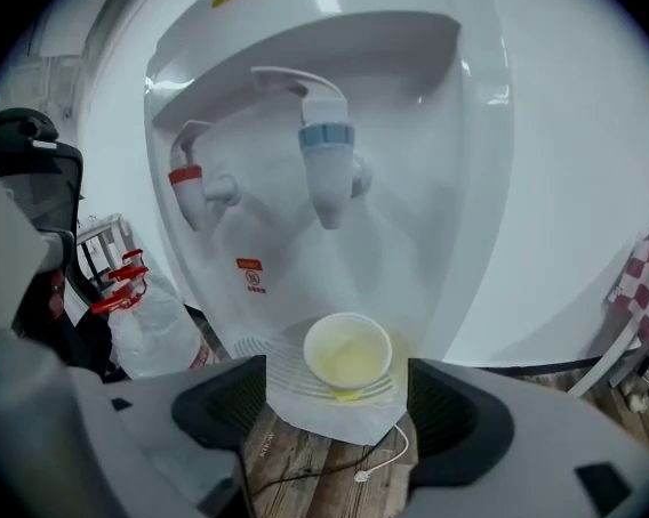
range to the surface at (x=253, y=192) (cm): 11.7
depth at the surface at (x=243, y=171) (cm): 11.3
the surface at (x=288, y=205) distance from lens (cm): 11.5
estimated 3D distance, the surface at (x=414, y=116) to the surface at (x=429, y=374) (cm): 12.7
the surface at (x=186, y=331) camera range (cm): 33.6
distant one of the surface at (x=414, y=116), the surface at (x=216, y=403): surface at (x=414, y=116)
